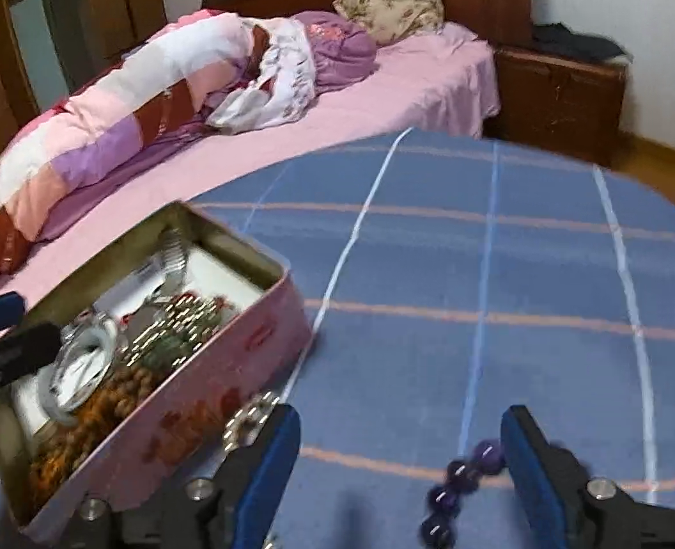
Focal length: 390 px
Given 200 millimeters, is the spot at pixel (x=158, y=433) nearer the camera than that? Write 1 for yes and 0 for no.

1

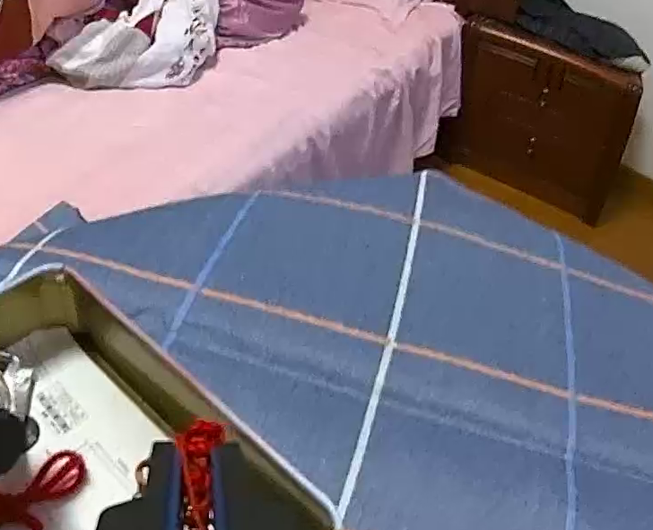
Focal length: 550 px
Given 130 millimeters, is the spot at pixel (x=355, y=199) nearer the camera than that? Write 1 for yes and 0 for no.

0

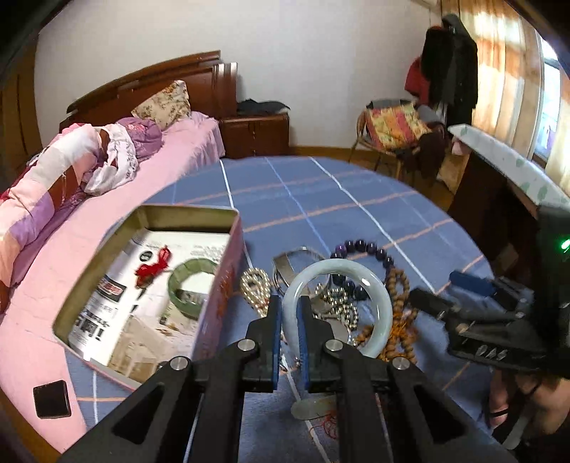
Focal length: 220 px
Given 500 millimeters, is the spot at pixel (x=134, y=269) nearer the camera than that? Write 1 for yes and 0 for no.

1

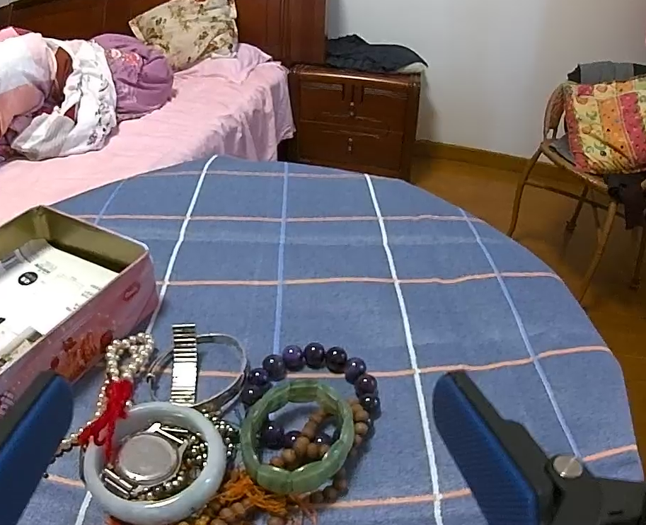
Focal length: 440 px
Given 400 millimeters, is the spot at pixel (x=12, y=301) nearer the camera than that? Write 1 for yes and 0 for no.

1

